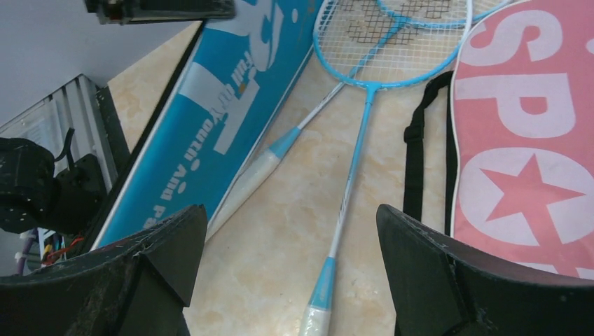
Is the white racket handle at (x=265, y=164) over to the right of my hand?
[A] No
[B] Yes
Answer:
A
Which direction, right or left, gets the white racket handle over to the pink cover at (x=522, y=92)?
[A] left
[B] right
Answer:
B
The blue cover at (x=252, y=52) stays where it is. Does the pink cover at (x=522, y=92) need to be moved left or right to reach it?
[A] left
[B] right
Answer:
A
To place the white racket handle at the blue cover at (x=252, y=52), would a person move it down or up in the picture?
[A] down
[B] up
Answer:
B
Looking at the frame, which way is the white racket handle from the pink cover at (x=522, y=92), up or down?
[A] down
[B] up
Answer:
A
